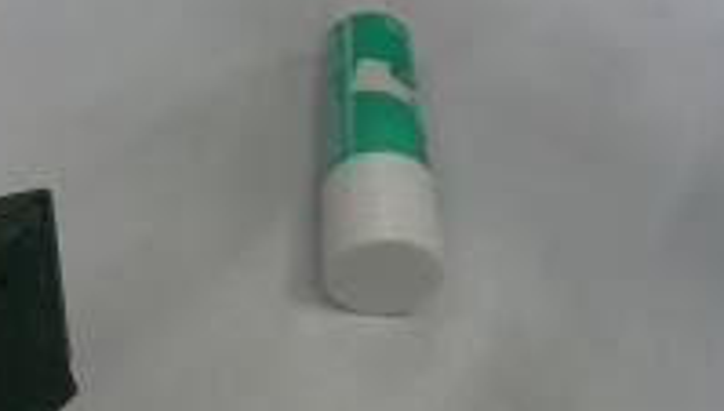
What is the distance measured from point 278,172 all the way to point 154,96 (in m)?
0.04

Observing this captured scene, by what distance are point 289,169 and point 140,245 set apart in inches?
1.72

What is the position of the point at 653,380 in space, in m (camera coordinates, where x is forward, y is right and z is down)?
(0.178, 0.066, 0.039)

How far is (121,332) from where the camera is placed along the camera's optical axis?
0.526 ft

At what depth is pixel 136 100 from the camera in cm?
20.8

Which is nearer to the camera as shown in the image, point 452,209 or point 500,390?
point 500,390

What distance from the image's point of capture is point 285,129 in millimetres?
212

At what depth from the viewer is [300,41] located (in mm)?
240

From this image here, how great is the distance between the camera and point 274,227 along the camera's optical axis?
18.7cm

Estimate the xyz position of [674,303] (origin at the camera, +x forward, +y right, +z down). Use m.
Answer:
(0.196, 0.078, 0.024)

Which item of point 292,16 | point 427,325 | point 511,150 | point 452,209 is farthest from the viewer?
point 292,16

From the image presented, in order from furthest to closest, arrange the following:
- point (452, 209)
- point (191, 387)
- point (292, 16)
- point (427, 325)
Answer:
point (292, 16), point (452, 209), point (427, 325), point (191, 387)

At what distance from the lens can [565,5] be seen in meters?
0.29

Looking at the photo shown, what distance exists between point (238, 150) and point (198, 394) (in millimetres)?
70

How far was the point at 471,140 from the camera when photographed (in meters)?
0.22

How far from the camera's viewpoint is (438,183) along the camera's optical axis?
20.9cm

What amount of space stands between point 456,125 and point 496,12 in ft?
0.22

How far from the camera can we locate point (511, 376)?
17.2 centimetres

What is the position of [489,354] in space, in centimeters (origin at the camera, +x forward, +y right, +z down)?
(17.4, 2.8, 3.3)

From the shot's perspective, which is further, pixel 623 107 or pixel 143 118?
pixel 623 107

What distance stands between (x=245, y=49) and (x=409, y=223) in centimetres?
9.6

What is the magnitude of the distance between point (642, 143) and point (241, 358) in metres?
0.14
